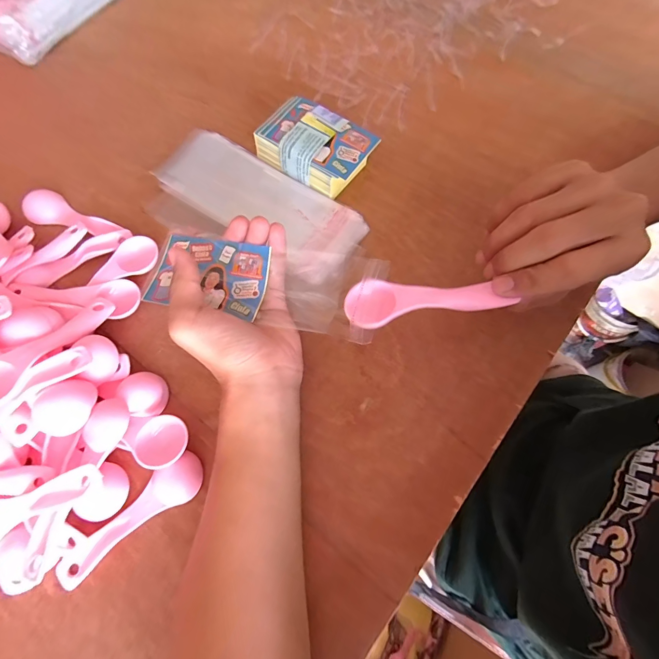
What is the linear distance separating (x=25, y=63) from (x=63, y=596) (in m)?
0.557

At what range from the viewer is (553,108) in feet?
1.237

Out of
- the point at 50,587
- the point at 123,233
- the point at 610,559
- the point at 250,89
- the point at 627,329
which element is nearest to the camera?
the point at 610,559

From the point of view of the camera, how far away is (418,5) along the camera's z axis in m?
0.443

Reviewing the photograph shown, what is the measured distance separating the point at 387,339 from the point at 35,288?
301 mm

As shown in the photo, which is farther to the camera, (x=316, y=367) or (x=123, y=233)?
(x=123, y=233)

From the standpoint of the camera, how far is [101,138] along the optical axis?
0.366 meters

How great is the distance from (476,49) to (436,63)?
59 millimetres

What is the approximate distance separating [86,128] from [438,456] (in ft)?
1.537

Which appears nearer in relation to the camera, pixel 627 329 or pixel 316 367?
pixel 316 367

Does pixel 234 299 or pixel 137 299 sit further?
pixel 137 299

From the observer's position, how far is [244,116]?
1.259 feet

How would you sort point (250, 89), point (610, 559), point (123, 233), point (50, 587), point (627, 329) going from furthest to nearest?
1. point (627, 329)
2. point (250, 89)
3. point (123, 233)
4. point (50, 587)
5. point (610, 559)

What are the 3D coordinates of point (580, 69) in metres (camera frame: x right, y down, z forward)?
(0.290, -0.301, 0.406)

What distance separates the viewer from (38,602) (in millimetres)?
234

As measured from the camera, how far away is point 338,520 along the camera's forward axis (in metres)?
0.242

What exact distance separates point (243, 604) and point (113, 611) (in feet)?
0.390

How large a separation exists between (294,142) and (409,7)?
0.975 feet

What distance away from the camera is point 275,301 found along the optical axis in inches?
10.61

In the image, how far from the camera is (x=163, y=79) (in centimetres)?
39.5

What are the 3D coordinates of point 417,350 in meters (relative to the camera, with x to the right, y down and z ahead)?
(0.072, 0.017, 0.288)

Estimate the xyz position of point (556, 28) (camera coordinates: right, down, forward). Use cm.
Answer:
(27.5, -36.4, 42.5)

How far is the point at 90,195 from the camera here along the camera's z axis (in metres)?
0.347
